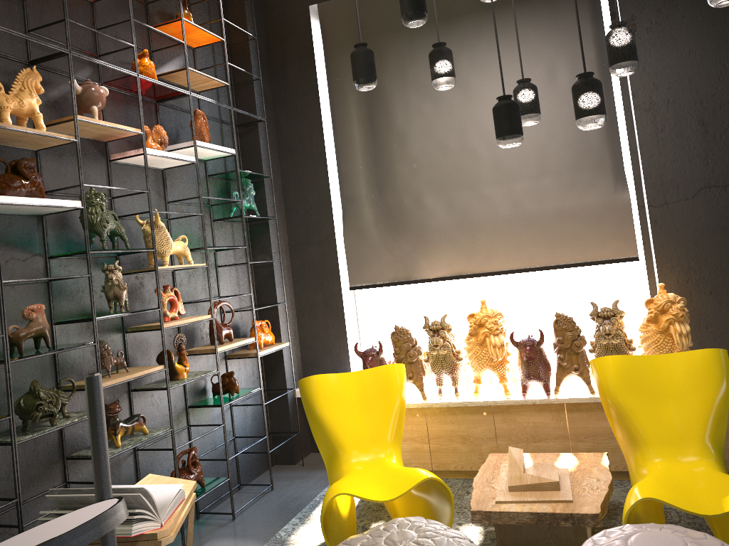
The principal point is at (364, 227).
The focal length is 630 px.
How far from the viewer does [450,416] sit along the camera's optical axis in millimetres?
4194

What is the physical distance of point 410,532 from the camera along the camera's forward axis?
8.50 ft

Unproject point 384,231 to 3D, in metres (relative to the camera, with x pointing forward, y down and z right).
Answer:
(5.02, 0.03, 0.16)

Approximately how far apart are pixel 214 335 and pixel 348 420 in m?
1.03

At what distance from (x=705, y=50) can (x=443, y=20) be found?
6.04 feet

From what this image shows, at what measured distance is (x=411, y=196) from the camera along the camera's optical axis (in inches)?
194

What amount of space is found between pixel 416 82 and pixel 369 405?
2531mm

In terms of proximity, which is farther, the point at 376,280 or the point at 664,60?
the point at 376,280

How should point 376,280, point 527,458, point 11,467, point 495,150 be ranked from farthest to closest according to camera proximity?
point 376,280 > point 495,150 > point 527,458 > point 11,467

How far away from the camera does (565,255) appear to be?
179 inches

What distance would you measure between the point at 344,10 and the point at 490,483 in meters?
3.74

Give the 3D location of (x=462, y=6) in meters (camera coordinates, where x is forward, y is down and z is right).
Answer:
(4.82, -1.70, 0.75)

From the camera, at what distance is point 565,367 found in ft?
12.9

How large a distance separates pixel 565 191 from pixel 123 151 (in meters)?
3.01

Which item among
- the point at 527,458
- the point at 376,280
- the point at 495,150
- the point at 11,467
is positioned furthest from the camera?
the point at 376,280

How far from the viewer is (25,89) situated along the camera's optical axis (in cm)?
301

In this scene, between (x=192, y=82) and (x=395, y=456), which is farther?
(x=192, y=82)

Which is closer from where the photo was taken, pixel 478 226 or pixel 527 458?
pixel 527 458

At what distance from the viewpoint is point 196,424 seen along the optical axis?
4151 mm

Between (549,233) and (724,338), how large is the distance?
129 centimetres

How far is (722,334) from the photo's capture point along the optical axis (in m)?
3.99

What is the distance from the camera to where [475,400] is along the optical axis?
13.5 ft

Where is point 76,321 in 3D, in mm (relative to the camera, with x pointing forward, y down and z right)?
(3131, 469, -1432)
